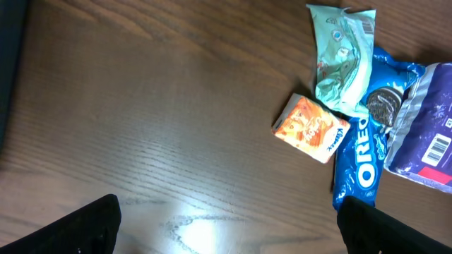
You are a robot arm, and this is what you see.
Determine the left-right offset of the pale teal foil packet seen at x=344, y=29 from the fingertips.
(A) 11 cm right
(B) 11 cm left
A
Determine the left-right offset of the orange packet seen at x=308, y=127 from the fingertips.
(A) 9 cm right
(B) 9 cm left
A
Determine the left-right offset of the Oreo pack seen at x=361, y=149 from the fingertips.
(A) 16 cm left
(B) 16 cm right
B
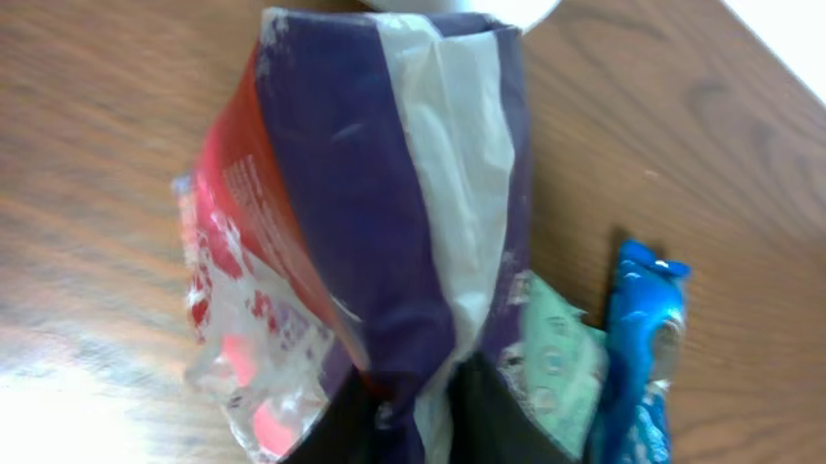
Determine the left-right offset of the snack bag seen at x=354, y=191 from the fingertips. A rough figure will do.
1 cm left
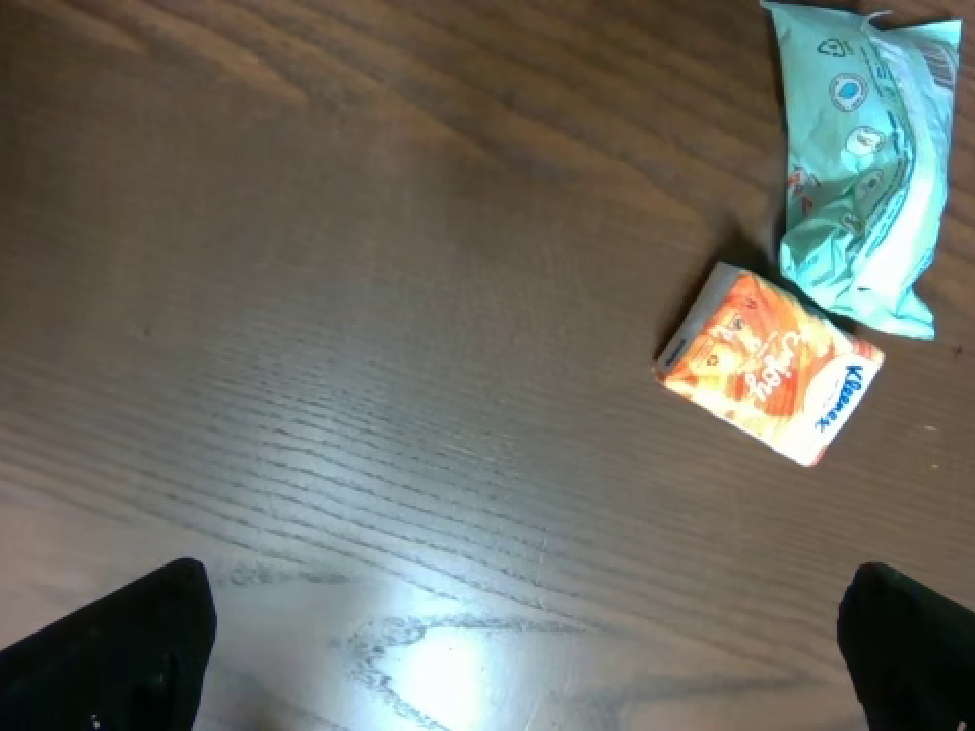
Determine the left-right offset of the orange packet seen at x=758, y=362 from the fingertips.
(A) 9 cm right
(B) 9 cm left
A
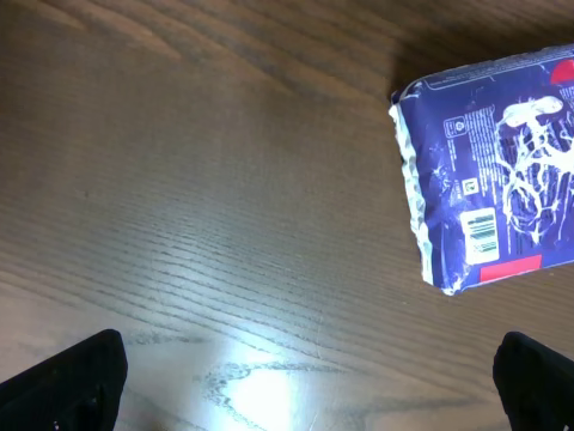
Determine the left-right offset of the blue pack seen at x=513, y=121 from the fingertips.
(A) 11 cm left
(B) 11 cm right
B
